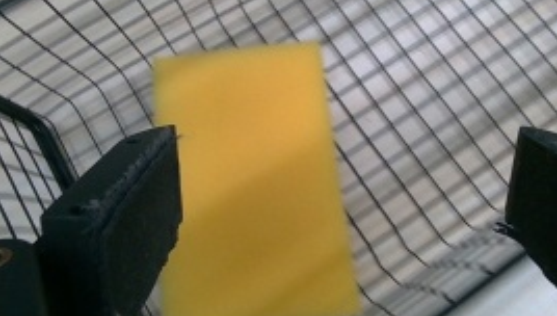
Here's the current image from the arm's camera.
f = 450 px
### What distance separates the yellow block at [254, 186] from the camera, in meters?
0.172 meters

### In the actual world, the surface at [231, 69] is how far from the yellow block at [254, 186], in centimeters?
4.8 centimeters

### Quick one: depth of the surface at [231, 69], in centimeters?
18.2 centimeters

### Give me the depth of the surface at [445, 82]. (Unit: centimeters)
20.5 centimeters

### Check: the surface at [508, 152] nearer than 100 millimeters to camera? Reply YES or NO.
NO

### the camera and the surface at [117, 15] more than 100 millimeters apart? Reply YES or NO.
YES

